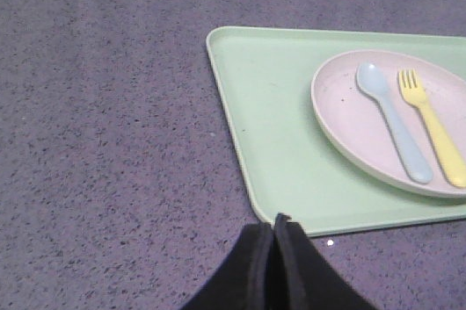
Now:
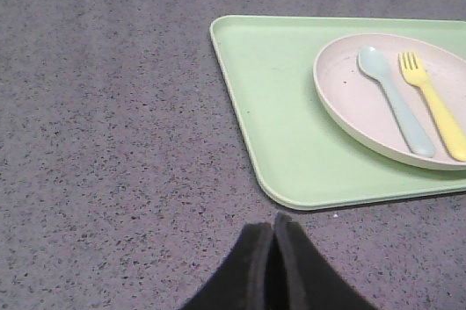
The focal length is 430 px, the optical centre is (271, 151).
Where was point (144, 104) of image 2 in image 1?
[136, 119]
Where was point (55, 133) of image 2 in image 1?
[43, 150]
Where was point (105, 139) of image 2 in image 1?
[95, 157]
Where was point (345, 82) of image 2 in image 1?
[342, 100]
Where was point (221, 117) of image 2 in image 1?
[215, 135]
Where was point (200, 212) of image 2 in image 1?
[192, 238]
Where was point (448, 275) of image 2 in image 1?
[443, 307]
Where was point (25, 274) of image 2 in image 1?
[8, 304]
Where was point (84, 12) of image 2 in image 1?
[77, 19]
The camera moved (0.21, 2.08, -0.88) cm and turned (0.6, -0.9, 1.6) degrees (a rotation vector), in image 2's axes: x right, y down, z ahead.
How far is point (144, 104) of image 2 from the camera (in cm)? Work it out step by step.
Match in image 1: (136, 119)
Lens distortion: small
Corrected for the turn = (136, 119) rotated by (-0.6, 0.9, -1.6) degrees = (143, 127)
Parallax in y = 127 - 104 = 23 px
Pixels from centre = 127 - 151 = -24 px
Depth = (focal length * move down - pixels from centre * move ahead) / parallax = (430 * 2.08 - (-24) * (-0.88)) / 23 = (894.4 - 21.12) / 23 = 873.28 / 23 = 38.0 cm
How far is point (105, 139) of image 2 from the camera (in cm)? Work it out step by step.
Match in image 1: (95, 157)
Lens distortion: small
Corrected for the turn = (95, 157) rotated by (-0.6, 0.9, -1.6) degrees = (103, 166)
Parallax in y = 166 - 139 = 27 px
Pixels from centre = 166 - 151 = 15 px
Depth = (focal length * move down - pixels from centre * move ahead) / parallax = (430 * 2.08 - 15 * (-0.88)) / 27 = (894.4 - (-13.2)) / 27 = 907.6 / 27 = 33.6 cm
